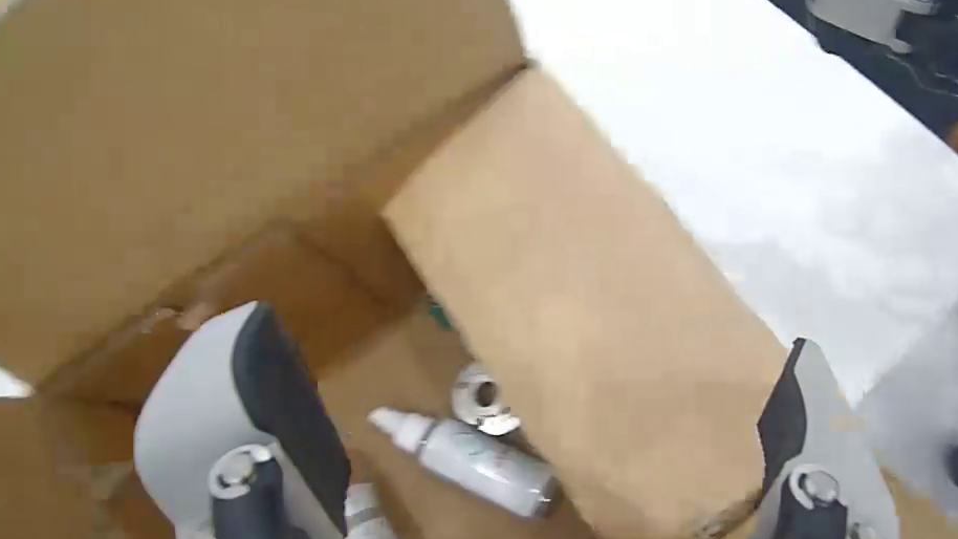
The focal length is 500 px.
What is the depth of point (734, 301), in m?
0.220
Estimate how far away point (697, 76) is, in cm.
44.2
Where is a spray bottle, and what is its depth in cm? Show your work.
Location: (466, 460)
Edge pixels: (450, 481), (475, 429)
Size in the image = √((475 - 450)² + (481 - 429)²) = 58 px
True size ≈ 3.8 cm
Depth = focal length × true size / size in the image = 500 × 3.8 / 58 = 32.8 cm
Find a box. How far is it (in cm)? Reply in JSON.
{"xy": [186, 77], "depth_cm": 21.1}
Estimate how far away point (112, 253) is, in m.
0.223
